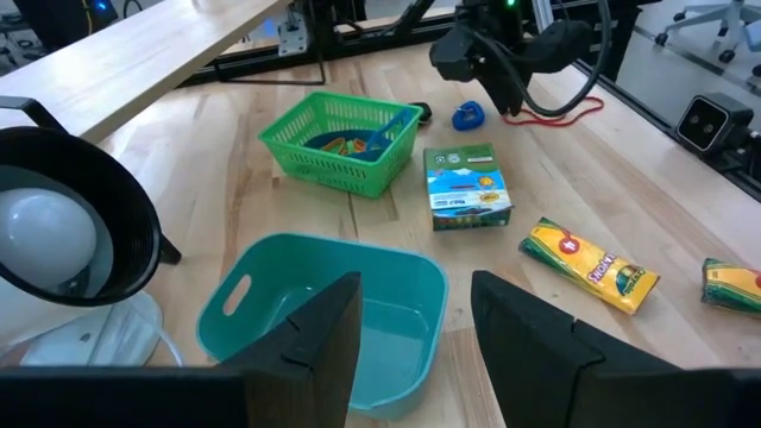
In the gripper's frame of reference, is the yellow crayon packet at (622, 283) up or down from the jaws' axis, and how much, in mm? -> Shift 85 mm down.
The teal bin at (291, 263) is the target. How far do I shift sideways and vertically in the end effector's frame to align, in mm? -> In the gripper's own frame, pointing the fingers straight at the teal bin at (291, 263) calls for a shift of 84 mm to the left and 84 mm down.
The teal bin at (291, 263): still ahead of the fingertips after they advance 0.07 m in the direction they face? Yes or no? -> Yes
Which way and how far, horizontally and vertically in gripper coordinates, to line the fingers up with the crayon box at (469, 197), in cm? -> The gripper should go 6.7 cm to the right and 4.8 cm down.
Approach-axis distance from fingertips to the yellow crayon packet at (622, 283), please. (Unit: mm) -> Looks like 150 mm.
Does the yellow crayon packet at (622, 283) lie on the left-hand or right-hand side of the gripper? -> Right, no doubt.
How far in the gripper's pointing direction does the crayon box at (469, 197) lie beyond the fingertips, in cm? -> 24.0 cm forward.
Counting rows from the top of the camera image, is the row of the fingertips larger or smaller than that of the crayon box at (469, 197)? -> The row number is larger for the fingertips.
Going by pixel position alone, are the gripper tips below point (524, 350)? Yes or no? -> No.
